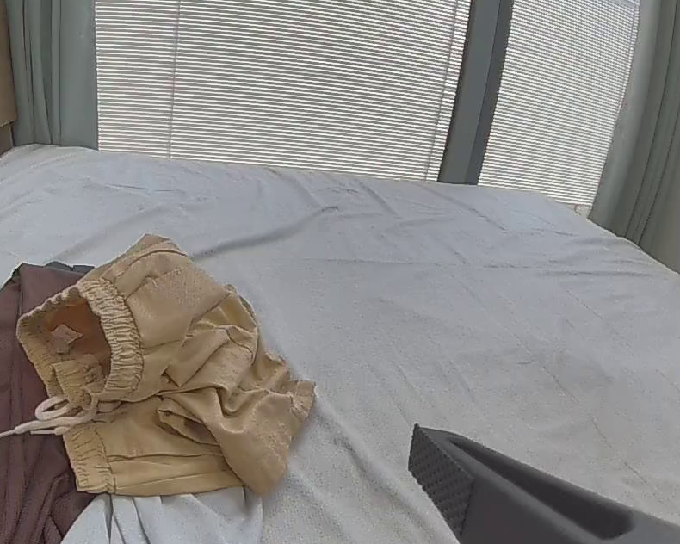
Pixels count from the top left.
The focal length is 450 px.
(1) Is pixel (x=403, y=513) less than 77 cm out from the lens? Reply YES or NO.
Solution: YES
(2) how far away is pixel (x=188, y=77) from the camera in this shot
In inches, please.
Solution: Roughly 51.9 in from the viewpoint.
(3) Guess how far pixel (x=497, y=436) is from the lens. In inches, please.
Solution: 20.8 in, roughly.
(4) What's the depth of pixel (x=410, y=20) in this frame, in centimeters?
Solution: Pixel (x=410, y=20) sits about 151.2 cm away.
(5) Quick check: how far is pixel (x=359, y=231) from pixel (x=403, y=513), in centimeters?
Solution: 68.5 cm
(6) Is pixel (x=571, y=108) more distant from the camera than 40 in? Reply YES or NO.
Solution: YES
